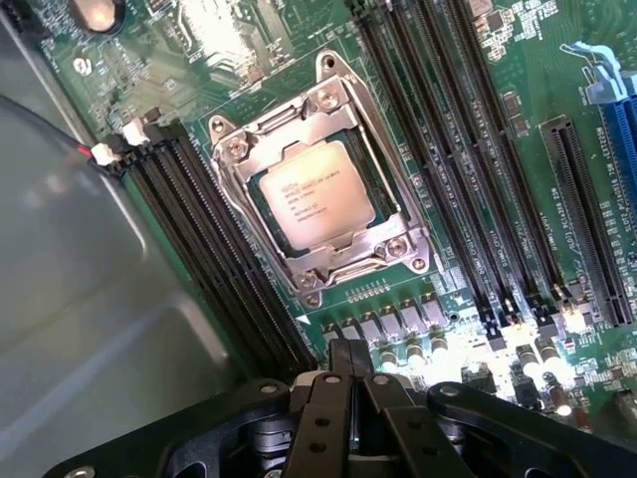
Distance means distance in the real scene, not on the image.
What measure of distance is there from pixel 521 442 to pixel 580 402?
14.1cm

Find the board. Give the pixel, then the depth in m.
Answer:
[537,59], 0.143 m

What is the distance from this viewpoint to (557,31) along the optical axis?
13.8 centimetres

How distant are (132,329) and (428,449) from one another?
150 millimetres

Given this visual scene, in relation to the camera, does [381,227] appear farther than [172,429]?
Yes

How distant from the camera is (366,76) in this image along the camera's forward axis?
15.6 centimetres

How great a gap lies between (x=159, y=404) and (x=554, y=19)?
225mm

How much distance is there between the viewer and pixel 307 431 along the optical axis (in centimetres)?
8.1

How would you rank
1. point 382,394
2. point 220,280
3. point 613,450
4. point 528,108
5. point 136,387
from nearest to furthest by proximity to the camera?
point 613,450 < point 382,394 < point 528,108 < point 136,387 < point 220,280

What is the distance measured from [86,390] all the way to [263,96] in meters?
0.139

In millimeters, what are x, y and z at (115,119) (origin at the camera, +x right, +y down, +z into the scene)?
(-98, -60, 188)

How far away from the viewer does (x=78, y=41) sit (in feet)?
0.584

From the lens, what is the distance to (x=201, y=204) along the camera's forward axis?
0.190 meters

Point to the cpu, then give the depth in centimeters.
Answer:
[312,194], 17.2 centimeters

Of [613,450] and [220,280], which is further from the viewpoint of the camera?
[220,280]

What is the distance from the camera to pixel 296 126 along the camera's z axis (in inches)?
6.46

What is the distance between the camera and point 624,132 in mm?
136

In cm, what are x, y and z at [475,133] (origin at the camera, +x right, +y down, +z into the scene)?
(6.2, -4.3, 15.3)

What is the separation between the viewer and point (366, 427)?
0.105 meters
